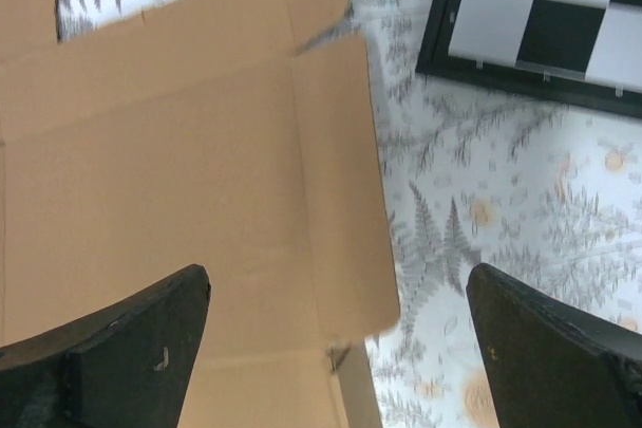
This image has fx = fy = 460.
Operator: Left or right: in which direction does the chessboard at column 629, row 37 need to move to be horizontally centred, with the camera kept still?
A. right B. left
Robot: B
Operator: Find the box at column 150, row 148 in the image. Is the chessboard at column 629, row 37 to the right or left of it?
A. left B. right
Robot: B
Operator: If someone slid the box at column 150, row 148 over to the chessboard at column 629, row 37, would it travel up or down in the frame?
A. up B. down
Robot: A
